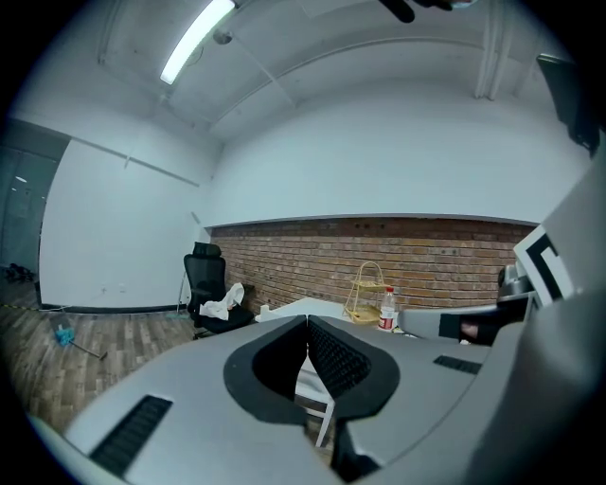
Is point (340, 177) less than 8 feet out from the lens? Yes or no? Yes.
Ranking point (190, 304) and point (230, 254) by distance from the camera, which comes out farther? Point (230, 254).
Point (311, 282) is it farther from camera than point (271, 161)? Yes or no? No.
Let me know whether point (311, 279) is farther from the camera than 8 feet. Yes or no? No.
